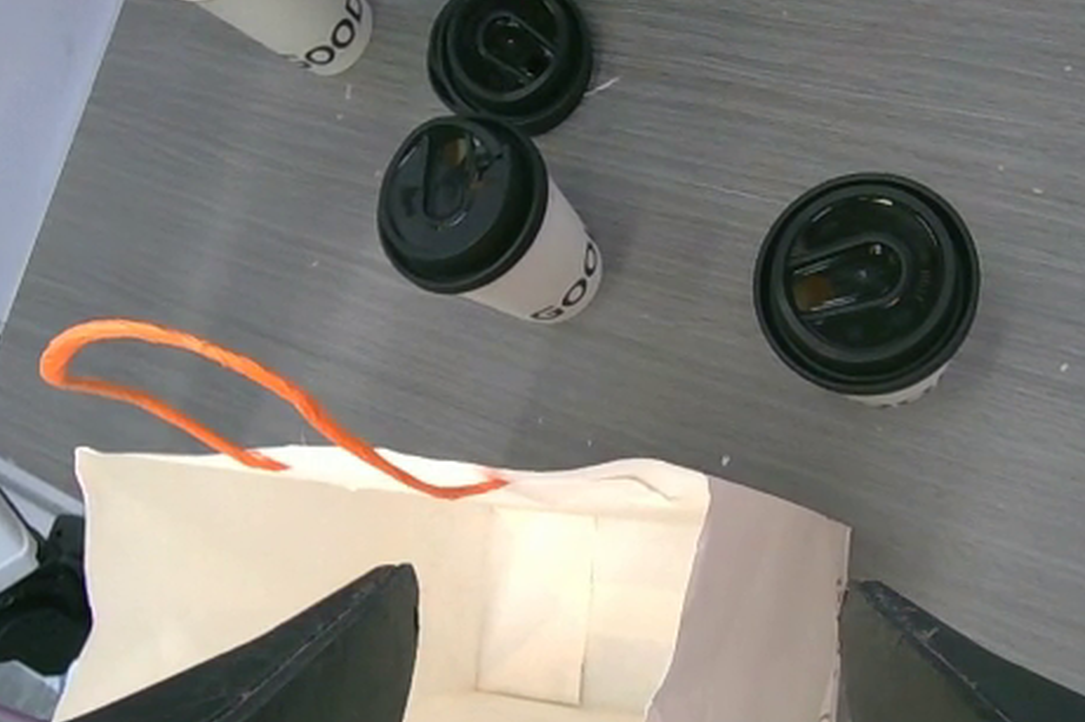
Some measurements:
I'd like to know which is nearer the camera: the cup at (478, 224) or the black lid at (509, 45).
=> the cup
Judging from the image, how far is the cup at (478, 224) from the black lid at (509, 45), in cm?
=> 17 cm
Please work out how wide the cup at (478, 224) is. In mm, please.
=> 80 mm
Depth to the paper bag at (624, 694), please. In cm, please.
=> 50 cm
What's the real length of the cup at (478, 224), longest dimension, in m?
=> 0.12 m
